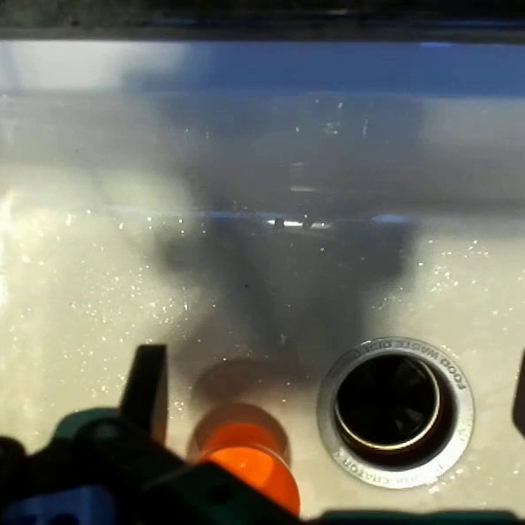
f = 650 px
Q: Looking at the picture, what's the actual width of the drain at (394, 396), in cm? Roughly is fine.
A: 11 cm
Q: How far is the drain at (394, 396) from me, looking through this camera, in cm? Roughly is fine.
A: 49 cm
